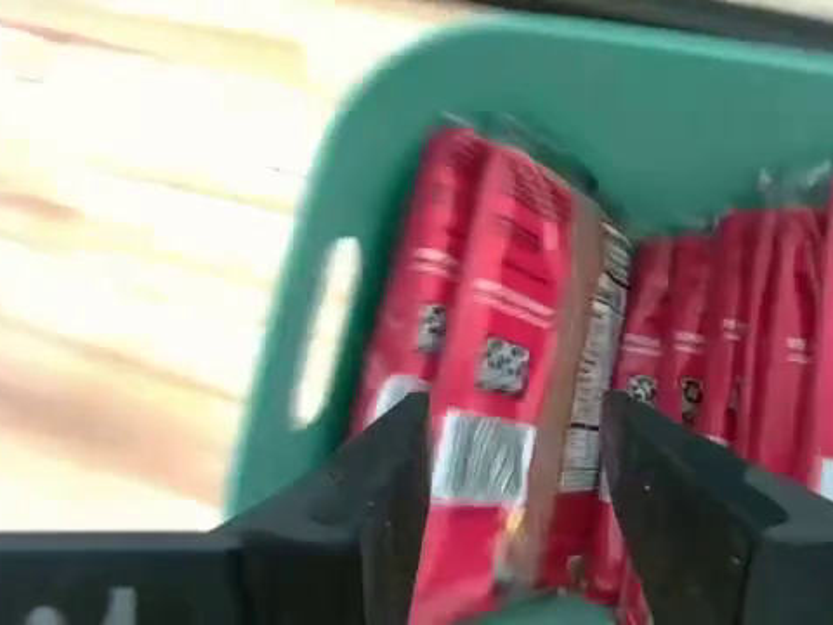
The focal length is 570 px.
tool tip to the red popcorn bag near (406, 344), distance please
about 3.3 inches
